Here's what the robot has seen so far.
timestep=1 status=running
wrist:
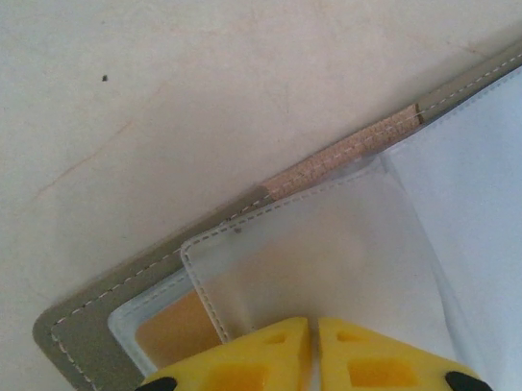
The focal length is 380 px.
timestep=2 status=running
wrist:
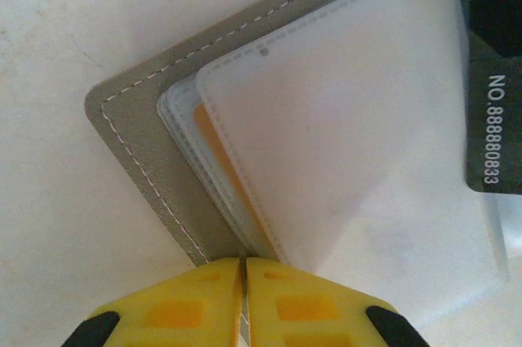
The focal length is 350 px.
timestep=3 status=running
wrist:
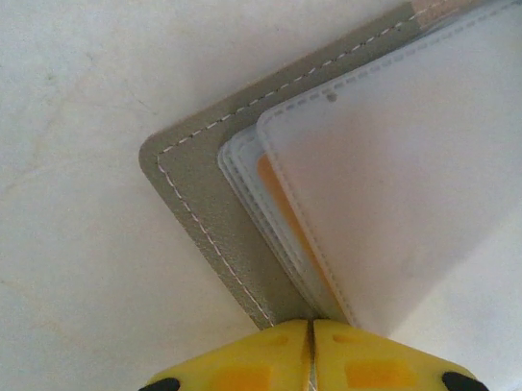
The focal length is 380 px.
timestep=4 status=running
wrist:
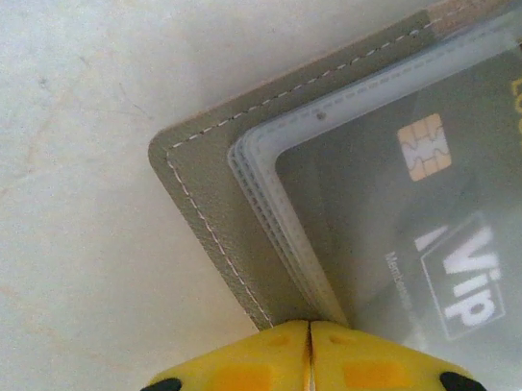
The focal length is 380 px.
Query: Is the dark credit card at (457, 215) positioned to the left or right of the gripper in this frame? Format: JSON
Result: {"estimate": "right"}
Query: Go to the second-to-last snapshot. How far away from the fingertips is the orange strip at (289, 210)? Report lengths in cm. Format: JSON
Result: {"estimate_cm": 3.7}
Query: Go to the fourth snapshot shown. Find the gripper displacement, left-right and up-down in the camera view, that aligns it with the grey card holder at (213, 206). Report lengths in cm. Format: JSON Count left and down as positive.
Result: {"left_cm": 2.0, "down_cm": -3.7}
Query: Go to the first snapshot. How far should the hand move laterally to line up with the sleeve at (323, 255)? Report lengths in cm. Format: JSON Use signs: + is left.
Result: {"left_cm": -0.3}
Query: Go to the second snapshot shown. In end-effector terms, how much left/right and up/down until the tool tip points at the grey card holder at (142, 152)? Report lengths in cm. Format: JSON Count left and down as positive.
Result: {"left_cm": 2.3, "down_cm": -3.6}
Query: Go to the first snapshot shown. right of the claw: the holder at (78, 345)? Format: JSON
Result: {"estimate": false}
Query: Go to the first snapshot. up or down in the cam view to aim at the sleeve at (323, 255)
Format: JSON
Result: {"estimate": "up"}
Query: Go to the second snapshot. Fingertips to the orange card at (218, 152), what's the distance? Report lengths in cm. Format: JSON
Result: {"estimate_cm": 3.7}
